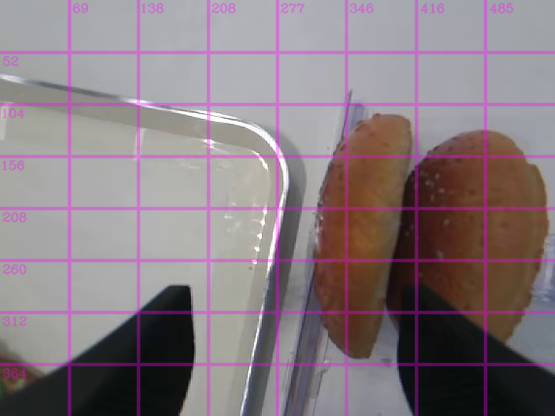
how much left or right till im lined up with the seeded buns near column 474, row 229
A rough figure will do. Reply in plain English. 55mm right to line up with the seeded buns near column 474, row 229.
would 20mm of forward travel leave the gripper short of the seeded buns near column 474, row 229 yep
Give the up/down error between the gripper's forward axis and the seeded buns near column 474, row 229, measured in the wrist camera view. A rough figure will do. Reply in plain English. Nudge it 11mm up.
